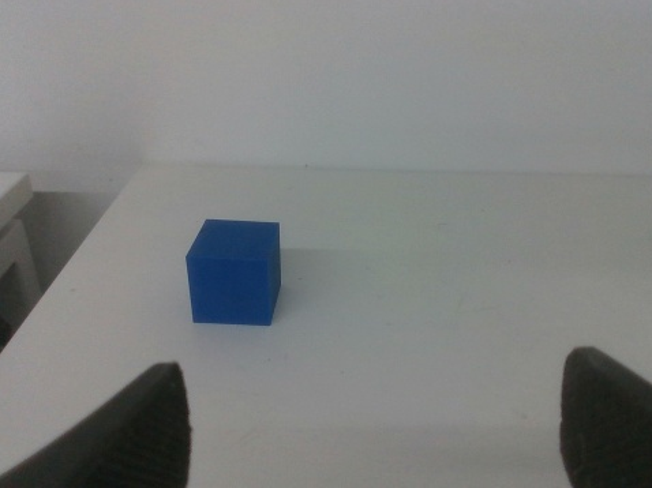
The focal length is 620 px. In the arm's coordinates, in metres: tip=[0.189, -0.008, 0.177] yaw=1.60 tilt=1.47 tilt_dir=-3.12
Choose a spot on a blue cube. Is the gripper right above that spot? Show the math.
Blue cube: at (233, 271)
Going straight down, the gripper lands: below the picture
Error right in the picture ≈ -0.079 m
Error up in the picture ≈ 0.244 m
Picture right, in the arm's axes = (cos(yaw), sin(yaw)) = (cos(1.60), sin(1.60)) = (-0.029, 1.000)
Picture up, in the arm's axes = (-sin(yaw), cos(yaw)) = (-1.000, -0.029)
Move = error right × picture right + error up × picture up = -0.079 × (-0.029, 1.000) + 0.244 × (-1.000, -0.029) = (-0.242, -0.086) m
Target = tip + move = (0.189, -0.008) + (-0.242, -0.086) = (-0.053, -0.094) m
Distance to move = √((-0.242)² + (-0.086)²) = 0.257 m
Lined up (within 0.02 m)? 0.257 ≥ 0.02, so no
